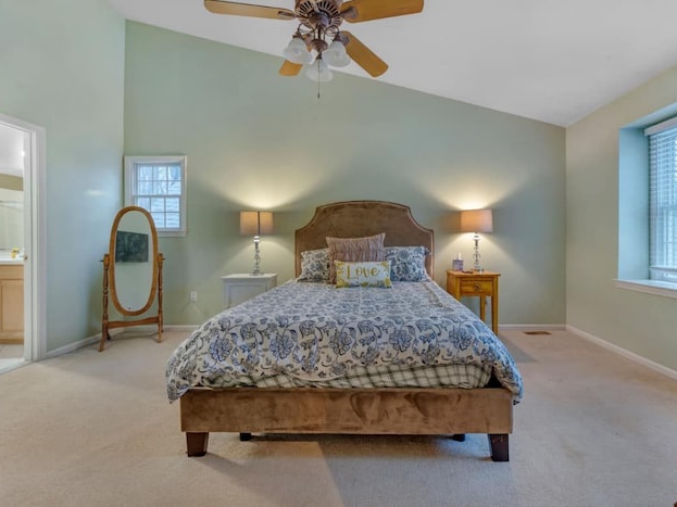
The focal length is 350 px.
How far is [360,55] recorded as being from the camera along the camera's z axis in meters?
2.45

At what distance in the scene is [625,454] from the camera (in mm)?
1785

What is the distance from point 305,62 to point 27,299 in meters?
3.27

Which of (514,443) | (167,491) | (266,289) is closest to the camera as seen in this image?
(167,491)

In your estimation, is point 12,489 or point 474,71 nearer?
point 12,489

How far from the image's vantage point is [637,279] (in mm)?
3369

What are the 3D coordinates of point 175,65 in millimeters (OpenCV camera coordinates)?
(-1981, -2285, 4268)

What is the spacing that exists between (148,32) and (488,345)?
505 cm

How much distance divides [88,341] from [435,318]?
379 centimetres

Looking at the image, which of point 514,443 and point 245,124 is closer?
point 514,443

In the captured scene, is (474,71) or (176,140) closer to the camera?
(474,71)

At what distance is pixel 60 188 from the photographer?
3.45 m

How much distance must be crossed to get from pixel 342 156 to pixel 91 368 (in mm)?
3316

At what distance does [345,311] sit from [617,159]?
322cm

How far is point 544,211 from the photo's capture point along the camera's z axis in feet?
13.8

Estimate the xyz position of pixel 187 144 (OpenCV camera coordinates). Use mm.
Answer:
(-1856, -1335, 4316)

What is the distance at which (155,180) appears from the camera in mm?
4378

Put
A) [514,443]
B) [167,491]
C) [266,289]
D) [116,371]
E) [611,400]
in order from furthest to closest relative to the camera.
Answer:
[266,289], [116,371], [611,400], [514,443], [167,491]

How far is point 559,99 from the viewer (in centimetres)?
360

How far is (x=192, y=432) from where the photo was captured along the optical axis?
1739 mm

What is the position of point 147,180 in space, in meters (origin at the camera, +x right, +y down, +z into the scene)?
(-2.39, -0.91, 4.39)

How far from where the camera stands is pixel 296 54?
2124 mm

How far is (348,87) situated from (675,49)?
2892 mm
